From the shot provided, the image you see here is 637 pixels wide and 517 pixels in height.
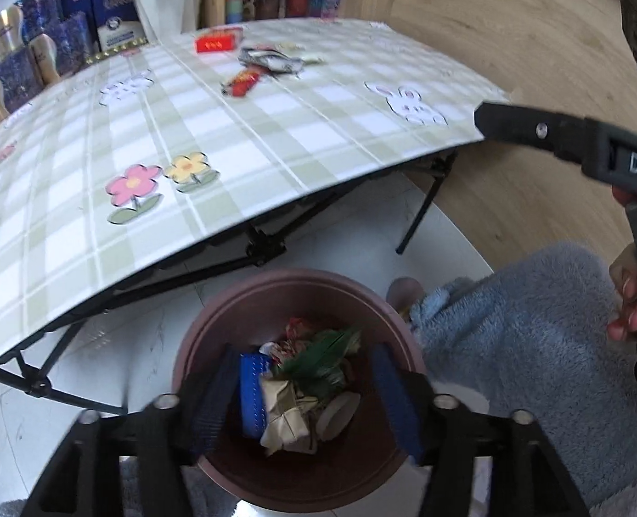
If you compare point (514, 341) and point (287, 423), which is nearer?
point (514, 341)

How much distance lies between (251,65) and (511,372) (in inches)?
16.73

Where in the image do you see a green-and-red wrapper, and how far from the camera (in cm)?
(327, 359), 34.7 cm

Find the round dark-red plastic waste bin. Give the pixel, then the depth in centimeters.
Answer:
[302, 286], 31.7 centimeters

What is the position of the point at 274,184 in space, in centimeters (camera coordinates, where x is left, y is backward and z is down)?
(2.7, -16.8, -4.6)

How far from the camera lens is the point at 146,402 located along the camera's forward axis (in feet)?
1.551

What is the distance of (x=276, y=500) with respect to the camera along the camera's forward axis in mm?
181

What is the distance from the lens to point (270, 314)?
34.6 cm

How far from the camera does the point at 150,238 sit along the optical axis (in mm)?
136

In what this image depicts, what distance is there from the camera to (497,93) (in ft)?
1.364

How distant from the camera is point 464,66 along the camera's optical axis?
489 millimetres

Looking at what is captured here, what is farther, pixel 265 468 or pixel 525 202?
pixel 525 202

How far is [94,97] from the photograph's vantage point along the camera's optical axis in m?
0.232

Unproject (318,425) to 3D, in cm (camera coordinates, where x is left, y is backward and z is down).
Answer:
(-0.3, -35.9, 24.1)

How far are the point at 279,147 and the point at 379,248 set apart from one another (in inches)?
23.89

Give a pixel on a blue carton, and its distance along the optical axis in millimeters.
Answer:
[254,393], 335 millimeters

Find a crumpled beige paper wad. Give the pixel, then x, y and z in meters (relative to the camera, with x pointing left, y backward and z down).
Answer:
(286, 416), at (0.041, -0.331, 0.209)

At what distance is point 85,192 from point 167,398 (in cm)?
17.1

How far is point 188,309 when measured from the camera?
23.76 inches

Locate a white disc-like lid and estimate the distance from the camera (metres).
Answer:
(339, 412), 0.368 metres

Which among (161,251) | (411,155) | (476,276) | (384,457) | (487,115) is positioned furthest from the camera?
(476,276)

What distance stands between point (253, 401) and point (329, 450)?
0.136 meters
